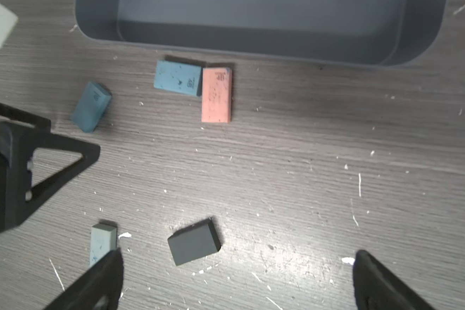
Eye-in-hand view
### Measure the gap from the fingertips to the storage box at (x=245, y=38). Report lengths in cm. Digits only.
16.2

### The black eraser at (x=193, y=244), left or right of the fingertips, and how much? Report lengths in cm.
4.5 to the left

### What distance separates the black eraser at (x=193, y=244) from the camera? Report lengths in cm. Digits only.
20.9

